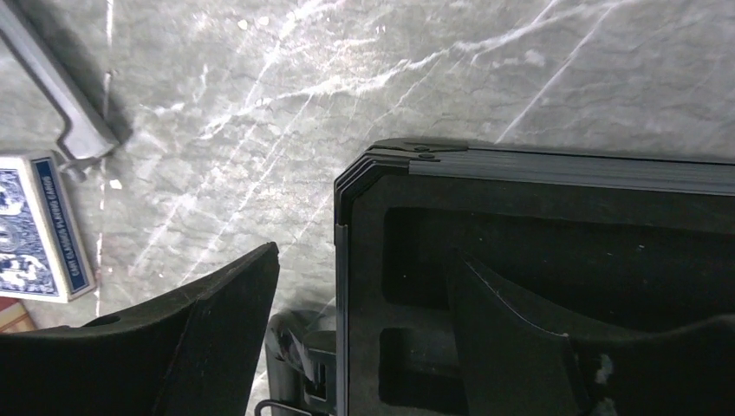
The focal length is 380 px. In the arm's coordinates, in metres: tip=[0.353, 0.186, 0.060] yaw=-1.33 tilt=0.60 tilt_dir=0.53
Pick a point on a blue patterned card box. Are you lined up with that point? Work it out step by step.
Blue patterned card box: at (35, 225)
Going straight down, the gripper lands at: (359, 253)
Offset right in the image ≈ -0.197 m
Offset up in the image ≈ -0.011 m (measured parallel to the ground, though from here the point appears above the landing spot)
Image right, in the arm's axes = (cos(yaw), sin(yaw)) = (cos(-1.33), sin(-1.33)) = (0.238, -0.971)
Image up, in the arm's axes = (-sin(yaw), cos(yaw)) = (0.971, 0.238)
Move = offset right * image right + offset up * image up = -0.197 * (0.238, -0.971) + (-0.011) * (0.971, 0.238) = (-0.058, 0.189) m
Goal = tip + move = (0.353, 0.186) + (-0.058, 0.189) = (0.295, 0.375) m
Distance to move = sqrt((-0.058)^2 + 0.189^2) = 0.198 m
Lined up (within 0.02 m)? 0.198 >= 0.02, so no
